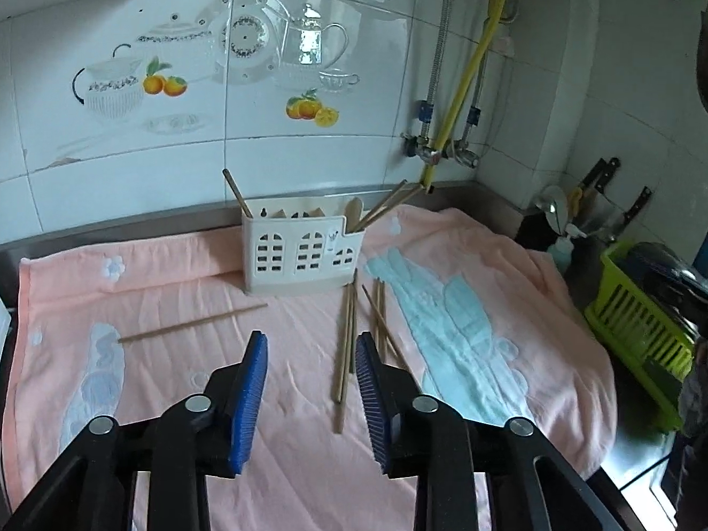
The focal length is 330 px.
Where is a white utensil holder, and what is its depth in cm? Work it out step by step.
Position in the image: (291, 256)
Endpoints: (243, 248), (361, 243)
Apparent span = √((361 - 243)² + (248 - 243)²) = 118 px
Real span ≈ 18.8 cm
Distance = focal length · real span / apparent span = 330 · 18.8 / 118 = 52.6 cm
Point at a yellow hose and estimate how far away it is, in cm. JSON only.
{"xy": [442, 143], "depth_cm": 65.2}
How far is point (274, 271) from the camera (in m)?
0.510
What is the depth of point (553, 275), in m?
0.560
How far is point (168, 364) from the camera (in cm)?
39.6
